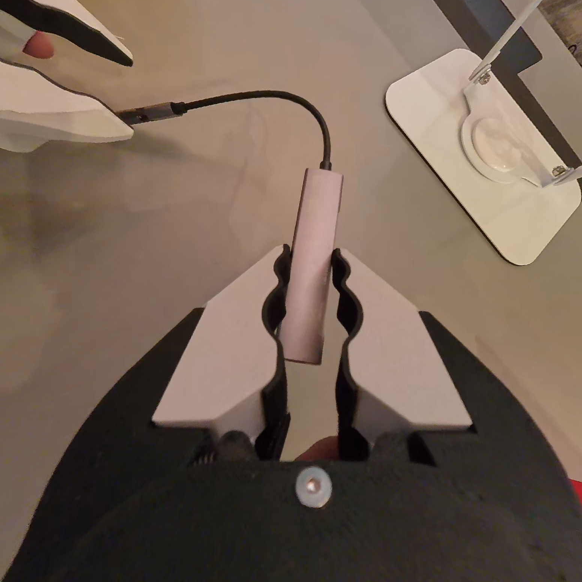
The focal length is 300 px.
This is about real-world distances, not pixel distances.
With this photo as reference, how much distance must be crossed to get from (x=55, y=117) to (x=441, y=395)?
192 mm

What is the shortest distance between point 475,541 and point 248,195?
228 mm

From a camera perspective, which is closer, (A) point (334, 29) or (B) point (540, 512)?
(B) point (540, 512)

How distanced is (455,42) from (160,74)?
331 millimetres

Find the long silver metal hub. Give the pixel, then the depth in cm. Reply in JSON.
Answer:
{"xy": [314, 262], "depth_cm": 14.6}

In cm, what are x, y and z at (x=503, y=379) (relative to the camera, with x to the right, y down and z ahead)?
(18.6, 7.6, 25.4)

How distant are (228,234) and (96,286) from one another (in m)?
0.089

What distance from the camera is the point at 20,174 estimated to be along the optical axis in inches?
7.92

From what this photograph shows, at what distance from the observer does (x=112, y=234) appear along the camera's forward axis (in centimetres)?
20.7

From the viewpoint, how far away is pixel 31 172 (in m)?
0.203

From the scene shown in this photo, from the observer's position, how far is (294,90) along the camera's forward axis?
263mm

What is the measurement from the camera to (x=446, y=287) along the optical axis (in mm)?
259

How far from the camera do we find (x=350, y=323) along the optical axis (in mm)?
104

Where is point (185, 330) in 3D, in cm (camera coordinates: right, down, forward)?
(-2.9, 1.1, 8.8)

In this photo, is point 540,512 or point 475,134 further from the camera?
point 475,134

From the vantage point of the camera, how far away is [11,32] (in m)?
0.159

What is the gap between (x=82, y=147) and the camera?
0.213m

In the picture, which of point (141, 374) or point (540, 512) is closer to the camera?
point (540, 512)
